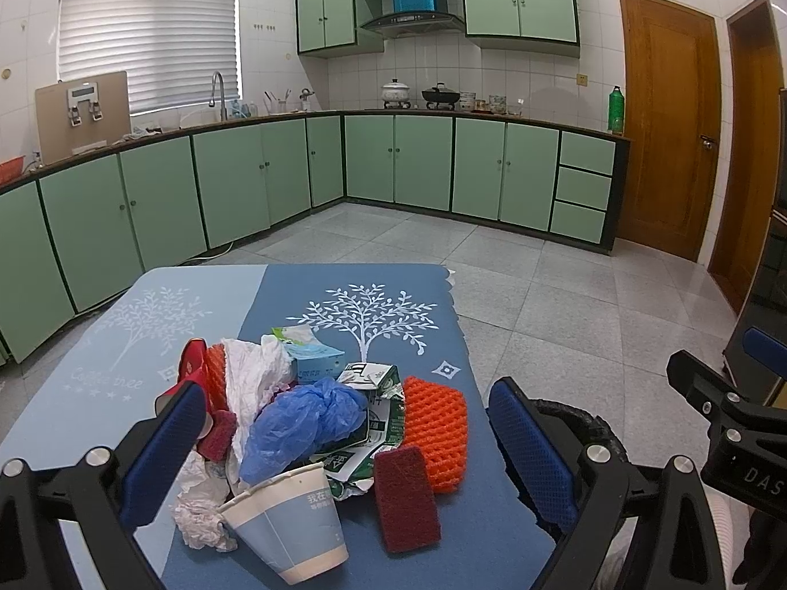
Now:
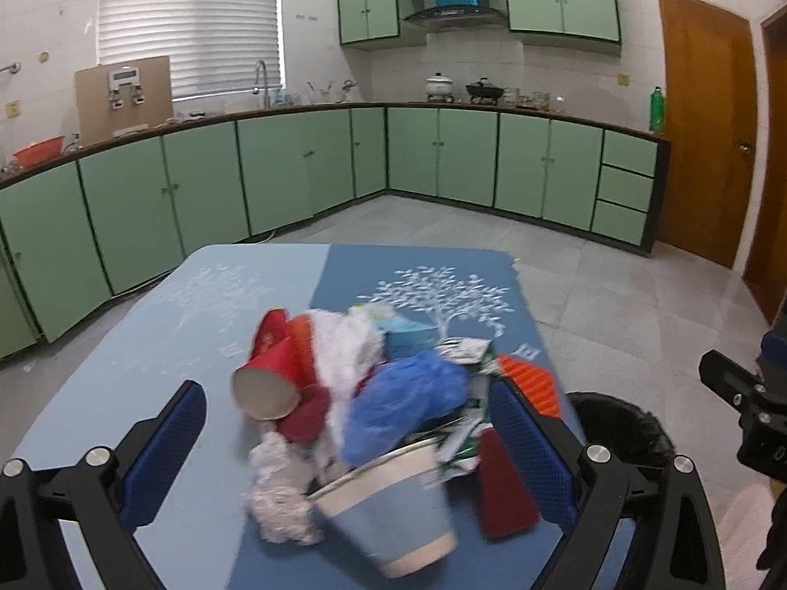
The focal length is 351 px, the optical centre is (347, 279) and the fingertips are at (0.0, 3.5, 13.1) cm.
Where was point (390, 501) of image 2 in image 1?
[280, 517]
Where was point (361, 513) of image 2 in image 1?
[258, 526]
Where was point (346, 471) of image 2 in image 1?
[246, 489]
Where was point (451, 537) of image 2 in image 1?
[341, 551]
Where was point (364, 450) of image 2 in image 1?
[258, 471]
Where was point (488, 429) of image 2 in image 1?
[385, 452]
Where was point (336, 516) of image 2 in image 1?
[238, 528]
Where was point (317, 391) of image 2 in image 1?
[224, 416]
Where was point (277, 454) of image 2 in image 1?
[196, 471]
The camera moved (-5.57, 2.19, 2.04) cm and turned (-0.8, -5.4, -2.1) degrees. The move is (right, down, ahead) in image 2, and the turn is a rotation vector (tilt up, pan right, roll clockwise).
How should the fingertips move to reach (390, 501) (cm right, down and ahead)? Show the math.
In image 1: (280, 517)
Lens distortion: too large to triangulate
Estimated depth ≈ 17.2 cm
Right of the camera ≈ 2.5 cm
Down from the camera ≈ 12.8 cm
Offset = (right, down, depth) - fingertips = (2.5, 12.8, 17.2) - (0.0, 3.5, 13.1) = (2.5, 9.3, 4.1) cm
If I closed now, would that point be between the fingertips? no
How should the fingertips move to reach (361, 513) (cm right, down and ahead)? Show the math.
In image 1: (258, 526)
Lens distortion: too large to triangulate
Estimated depth ≈ 17.2 cm
Right of the camera ≈ 0.8 cm
Down from the camera ≈ 13.6 cm
Offset = (right, down, depth) - fingertips = (0.8, 13.6, 17.2) - (0.0, 3.5, 13.1) = (0.8, 10.1, 4.1) cm
If I closed now, would that point be between the fingertips? no
